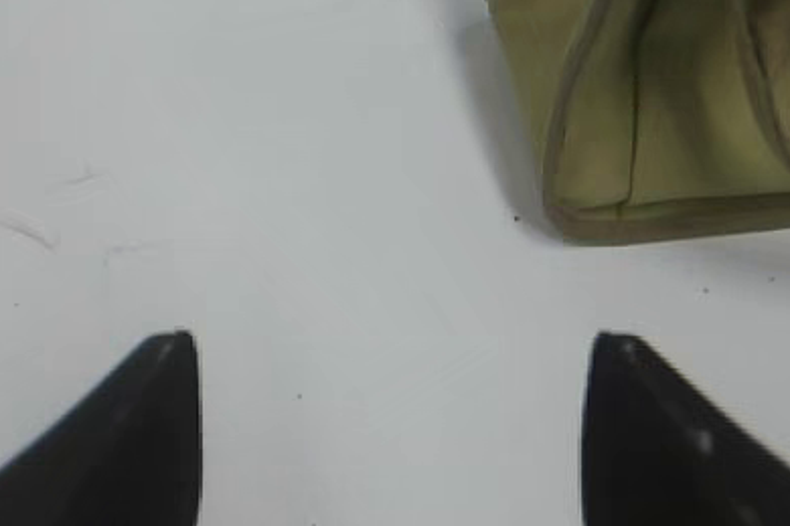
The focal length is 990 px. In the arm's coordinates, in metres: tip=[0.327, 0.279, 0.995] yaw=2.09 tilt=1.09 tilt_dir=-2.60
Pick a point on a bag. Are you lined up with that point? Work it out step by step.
Bag: at (673, 94)
Where the gripper would land if lowered vertically: below the picture
Gap right in the picture ≈ 0.098 m
Gap up in the picture ≈ 0.194 m
Picture right, in the arm's axes = (cos(yaw), sin(yaw)) = (cos(2.09), sin(2.09)) = (-0.496, 0.868)
Picture up, in the arm's axes = (-sin(yaw), cos(yaw)) = (-0.868, -0.496)
Move = gap right × picture right + gap up × picture up = 0.098 × (-0.496, 0.868) + 0.194 × (-0.868, -0.496) = (-0.217, -0.011) m
Goal = tip + move = (0.327, 0.279) + (-0.217, -0.011) = (0.110, 0.268) m
Length of the move = √((-0.217)² + (-0.011)²) = 0.217 m
Lined up (within 0.02 m)? 0.217 ≥ 0.02, so no
